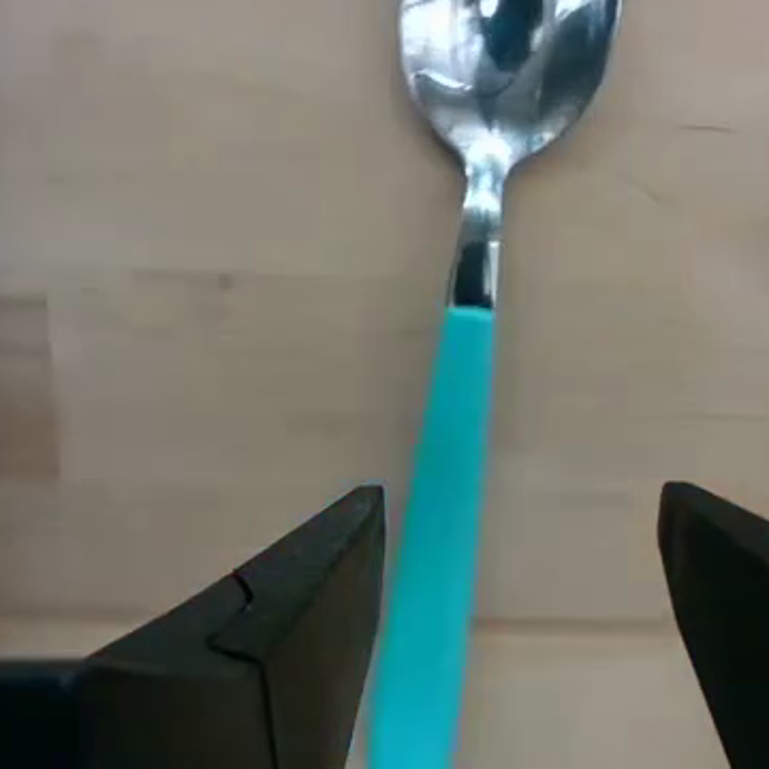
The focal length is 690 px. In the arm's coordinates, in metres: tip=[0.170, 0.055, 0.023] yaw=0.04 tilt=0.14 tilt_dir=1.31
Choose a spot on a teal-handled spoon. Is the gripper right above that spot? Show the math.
Teal-handled spoon: pixel (453, 428)
Spot straight below the gripper: (500, 430)
Gap right in the image ~ -0.011 m
Gap up in the image ~ 0.003 m
Image right, in the arm's axes = (cos(yaw), sin(yaw)) = (cos(0.04), sin(0.04)) = (0.999, 0.040)
Image up, in the arm's axes = (-sin(yaw), cos(yaw)) = (-0.040, 0.999)
Move = gap right * image right + gap up * image up = -0.011 * (0.999, 0.040) + 0.003 * (-0.040, 0.999) = (-0.011, 0.003) m
New position = tip + move = (0.170, 0.055) + (-0.011, 0.003) = (0.159, 0.058) m
Distance to move = sqrt((-0.011)**2 + 0.003**2) = 0.011 m
Lined up (within 0.02 m)? 0.011 < 0.02, so yes
